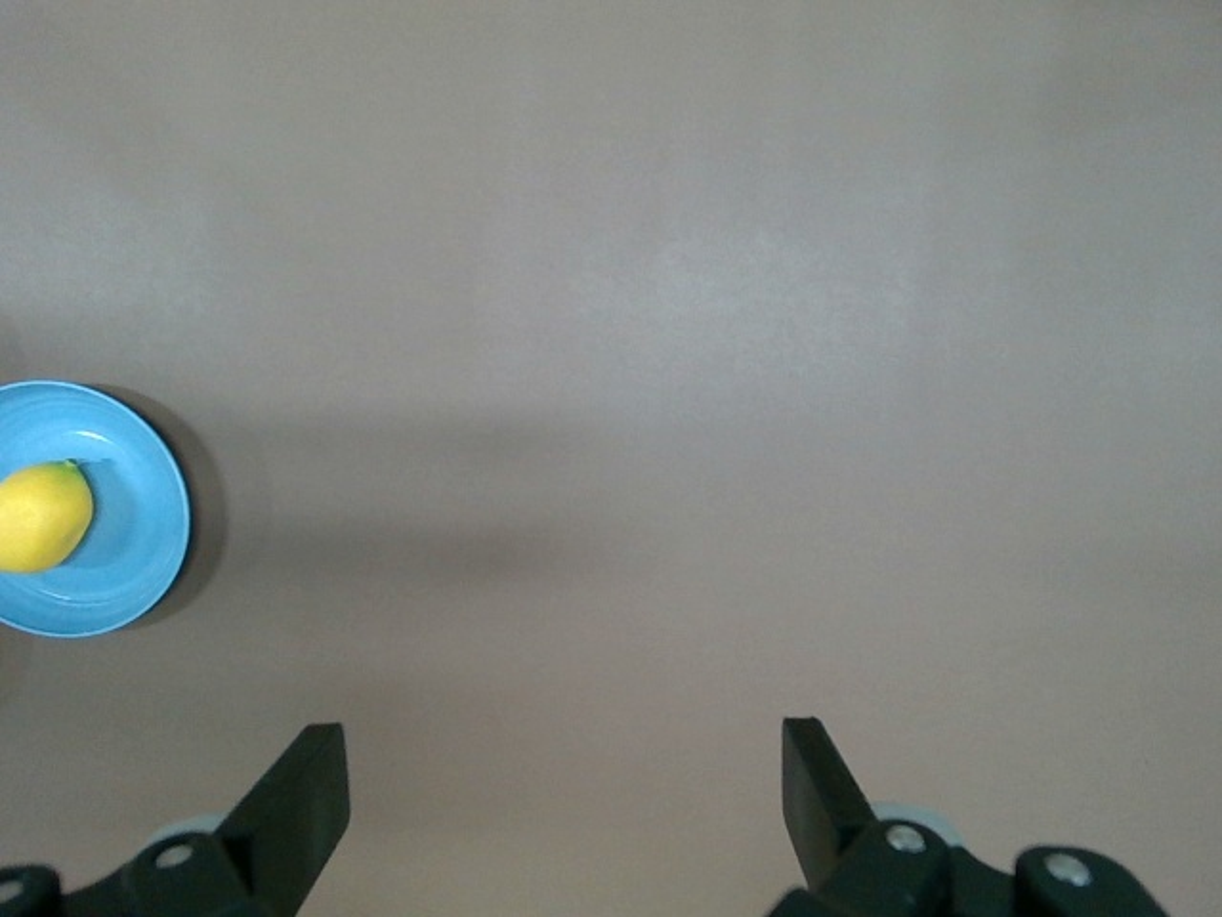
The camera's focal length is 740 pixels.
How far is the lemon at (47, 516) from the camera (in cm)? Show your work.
Real size: about 7.8 cm
Endpoints: (47, 463), (47, 570)
Size in the image = 570 - 463 = 107 px
Depth = focal length * real size / size in the image = 740 * 7.8 / 107 = 53.9 cm
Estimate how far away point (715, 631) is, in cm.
59.7
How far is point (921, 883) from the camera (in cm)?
9.5
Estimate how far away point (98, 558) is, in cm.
57.6
